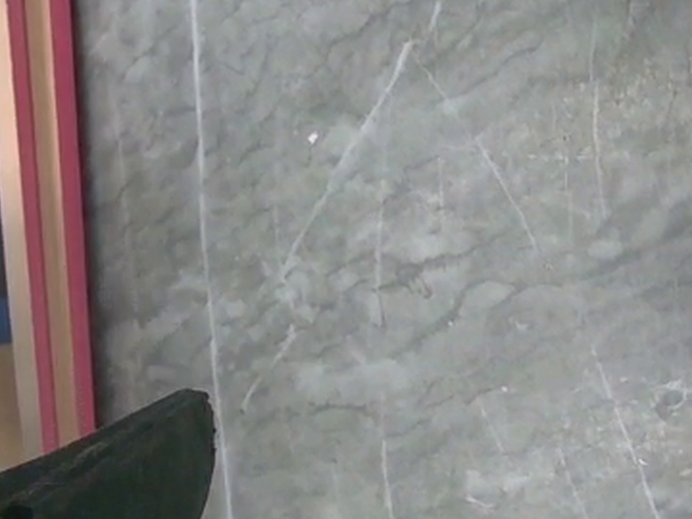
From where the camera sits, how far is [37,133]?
1.076 feet

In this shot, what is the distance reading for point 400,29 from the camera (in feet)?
0.800

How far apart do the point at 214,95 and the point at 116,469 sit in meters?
0.197

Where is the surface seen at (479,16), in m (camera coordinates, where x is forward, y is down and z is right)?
(0.228, -0.066, 0.037)

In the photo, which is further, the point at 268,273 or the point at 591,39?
the point at 268,273

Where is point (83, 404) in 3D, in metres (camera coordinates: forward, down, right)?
(0.364, 0.061, -0.107)

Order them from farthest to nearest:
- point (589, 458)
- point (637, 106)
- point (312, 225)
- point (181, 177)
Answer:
point (181, 177)
point (312, 225)
point (589, 458)
point (637, 106)

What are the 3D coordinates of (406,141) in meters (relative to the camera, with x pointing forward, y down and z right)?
(0.251, -0.035, 0.019)

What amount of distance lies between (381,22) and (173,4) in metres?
0.082

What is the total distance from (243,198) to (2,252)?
135 millimetres

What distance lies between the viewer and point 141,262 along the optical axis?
334 mm

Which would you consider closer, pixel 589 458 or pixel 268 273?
pixel 589 458

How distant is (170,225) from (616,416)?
0.176 meters

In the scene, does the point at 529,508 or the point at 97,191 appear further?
the point at 97,191

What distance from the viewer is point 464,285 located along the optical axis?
250 millimetres

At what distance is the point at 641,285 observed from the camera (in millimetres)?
216

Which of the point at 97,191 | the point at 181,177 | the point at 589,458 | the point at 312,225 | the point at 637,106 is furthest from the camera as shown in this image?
the point at 97,191

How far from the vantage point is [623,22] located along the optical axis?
0.204 metres

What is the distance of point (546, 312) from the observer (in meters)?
0.235

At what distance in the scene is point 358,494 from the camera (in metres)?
0.295

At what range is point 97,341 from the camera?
36.2 cm

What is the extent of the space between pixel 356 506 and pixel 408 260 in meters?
0.097

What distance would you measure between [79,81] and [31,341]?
10.3cm
